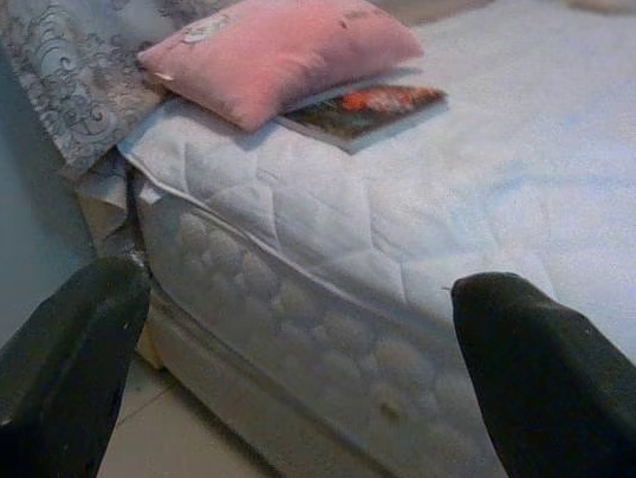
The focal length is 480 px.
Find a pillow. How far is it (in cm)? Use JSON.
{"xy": [277, 49], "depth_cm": 67.0}
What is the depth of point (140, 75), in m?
0.781
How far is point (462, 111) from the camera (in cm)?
65.4
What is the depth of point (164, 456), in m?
0.895
